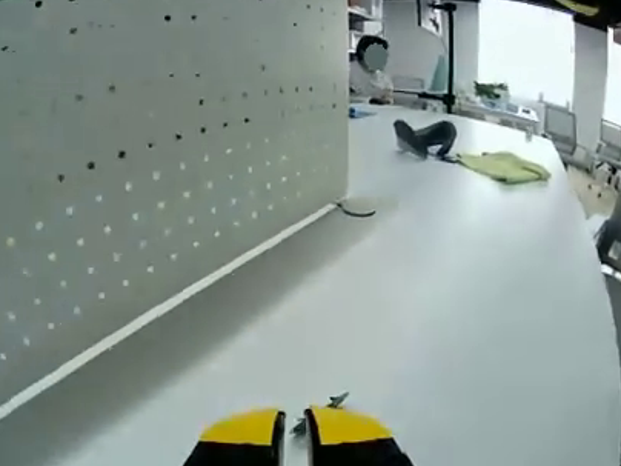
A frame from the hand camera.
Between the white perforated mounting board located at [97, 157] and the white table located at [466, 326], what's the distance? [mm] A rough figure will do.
~330 mm.
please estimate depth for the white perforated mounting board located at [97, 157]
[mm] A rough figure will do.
~193 mm.
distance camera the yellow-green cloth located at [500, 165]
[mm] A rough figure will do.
~707 mm.
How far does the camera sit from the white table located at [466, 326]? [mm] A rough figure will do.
~260 mm.
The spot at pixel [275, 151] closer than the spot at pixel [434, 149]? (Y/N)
Y.
